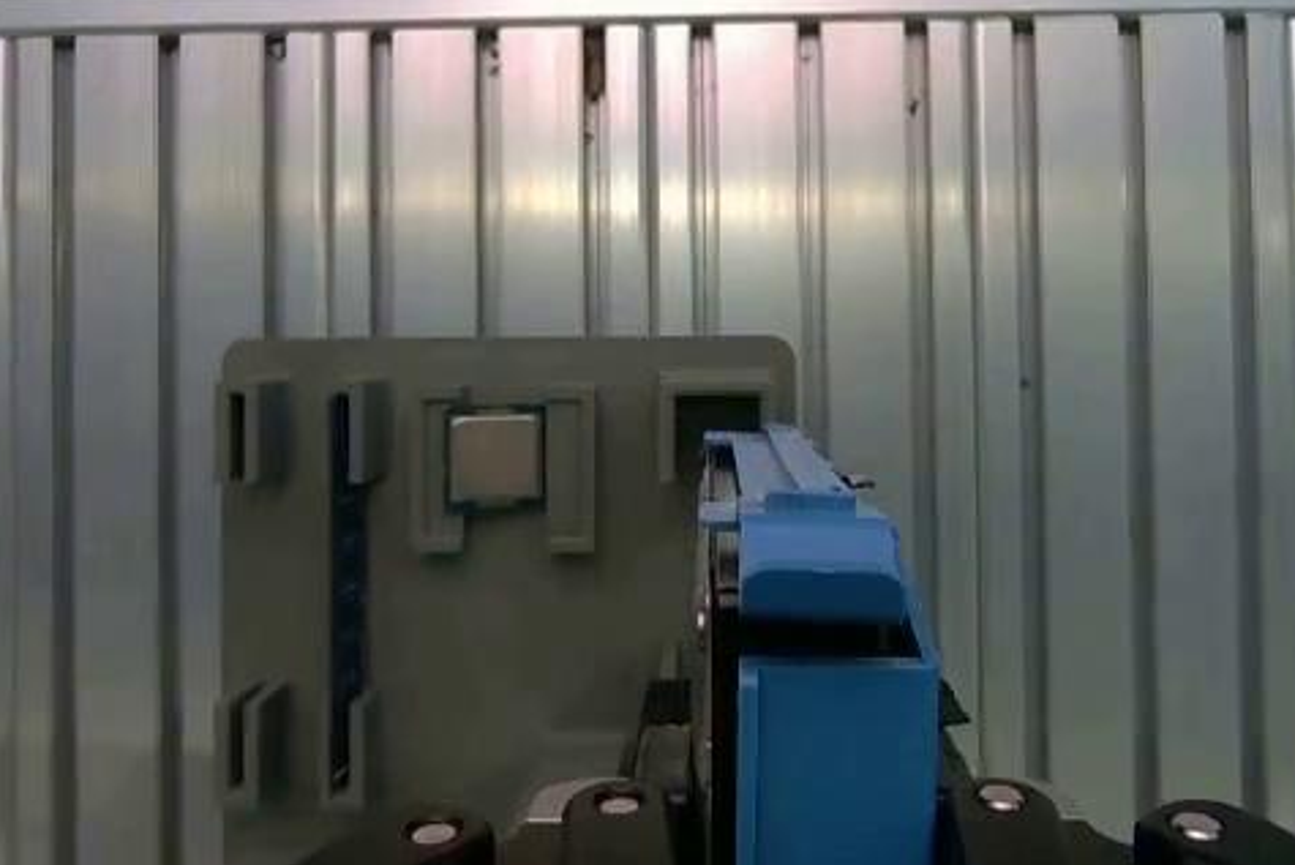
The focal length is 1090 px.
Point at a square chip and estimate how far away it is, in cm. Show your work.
Pixel: (500, 451)
Edges: (496, 410), (496, 506)
Size in the image = 506 - 410 = 96 px
True size: about 3.4 cm
Distance = focal length * true size / size in the image = 1090 * 3.4 / 96 = 38.6 cm
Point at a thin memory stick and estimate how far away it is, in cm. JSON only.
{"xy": [358, 585], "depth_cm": 38.5}
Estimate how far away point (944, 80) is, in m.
0.403
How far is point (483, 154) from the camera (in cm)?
40.5
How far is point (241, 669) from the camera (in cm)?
38.8
